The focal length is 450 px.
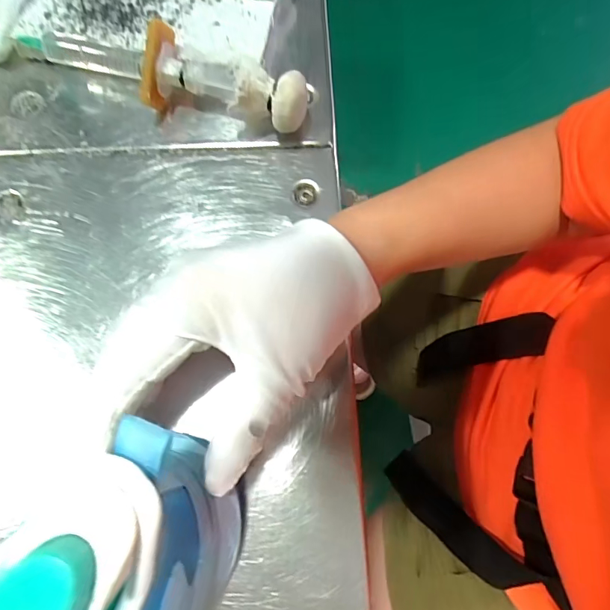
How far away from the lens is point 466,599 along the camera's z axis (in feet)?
1.241

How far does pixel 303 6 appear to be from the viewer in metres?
0.318

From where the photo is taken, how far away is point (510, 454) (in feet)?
1.031

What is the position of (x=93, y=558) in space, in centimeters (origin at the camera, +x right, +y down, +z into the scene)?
(-5.9, 7.0, 12.5)

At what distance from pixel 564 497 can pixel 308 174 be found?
241 millimetres

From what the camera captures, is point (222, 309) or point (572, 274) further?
point (572, 274)

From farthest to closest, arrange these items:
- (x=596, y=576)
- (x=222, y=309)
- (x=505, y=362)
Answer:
(x=505, y=362) > (x=596, y=576) > (x=222, y=309)

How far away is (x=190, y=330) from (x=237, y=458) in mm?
58

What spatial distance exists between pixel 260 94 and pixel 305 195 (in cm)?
6.3

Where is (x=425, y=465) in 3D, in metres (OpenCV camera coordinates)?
(0.112, 0.149, 0.419)

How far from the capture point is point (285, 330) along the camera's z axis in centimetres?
18.6

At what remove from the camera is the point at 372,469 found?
3.090 ft

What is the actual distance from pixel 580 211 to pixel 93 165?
0.986 ft

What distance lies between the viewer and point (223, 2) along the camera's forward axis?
297 mm

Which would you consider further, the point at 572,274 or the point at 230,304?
the point at 572,274

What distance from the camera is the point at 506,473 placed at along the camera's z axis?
31.5cm

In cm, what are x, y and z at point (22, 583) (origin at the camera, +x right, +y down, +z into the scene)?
(-7.3, 7.2, 11.7)

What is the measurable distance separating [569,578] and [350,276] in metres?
0.208

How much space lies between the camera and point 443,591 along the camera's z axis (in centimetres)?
38.8

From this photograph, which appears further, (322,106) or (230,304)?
(322,106)

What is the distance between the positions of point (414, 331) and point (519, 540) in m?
0.197

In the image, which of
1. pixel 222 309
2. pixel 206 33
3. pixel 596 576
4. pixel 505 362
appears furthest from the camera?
pixel 505 362

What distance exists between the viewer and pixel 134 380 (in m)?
0.183
